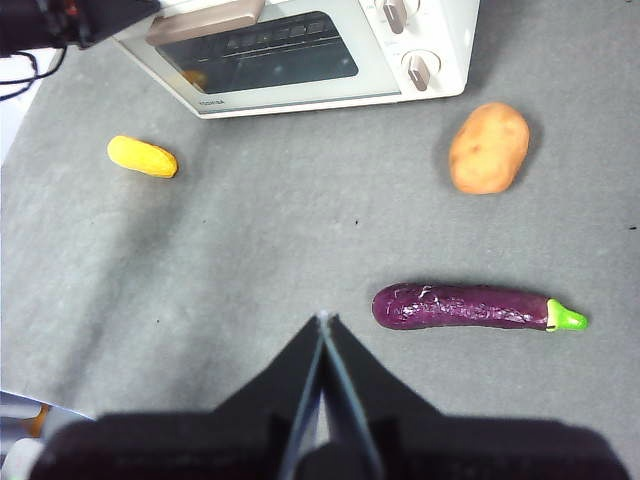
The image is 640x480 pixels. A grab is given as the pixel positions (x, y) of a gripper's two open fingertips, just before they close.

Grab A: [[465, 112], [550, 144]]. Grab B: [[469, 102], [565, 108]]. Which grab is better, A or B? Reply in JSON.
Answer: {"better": "A", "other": "slips"}

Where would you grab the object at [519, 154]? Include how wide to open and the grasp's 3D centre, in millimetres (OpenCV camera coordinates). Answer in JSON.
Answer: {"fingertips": [[448, 142], [533, 167]], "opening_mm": 84, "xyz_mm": [152, -80, 428]}

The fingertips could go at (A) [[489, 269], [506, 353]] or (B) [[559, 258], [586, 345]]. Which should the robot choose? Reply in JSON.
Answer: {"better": "A", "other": "slips"}

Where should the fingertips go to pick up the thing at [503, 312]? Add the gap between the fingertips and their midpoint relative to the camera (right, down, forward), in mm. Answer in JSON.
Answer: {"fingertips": [[470, 279], [473, 341]], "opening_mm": 55, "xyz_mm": [127, 62, 397]}

